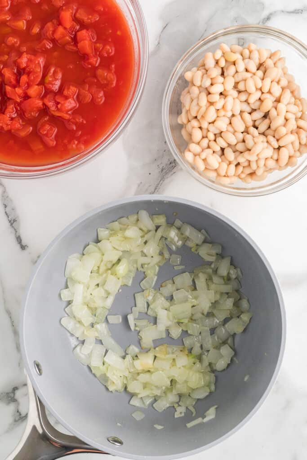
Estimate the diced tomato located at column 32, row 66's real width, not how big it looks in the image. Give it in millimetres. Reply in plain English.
That'd be about 19 millimeters.
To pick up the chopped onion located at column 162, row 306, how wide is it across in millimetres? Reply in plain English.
150 millimeters
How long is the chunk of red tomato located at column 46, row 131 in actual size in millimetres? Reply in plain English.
Looks like 23 millimeters.
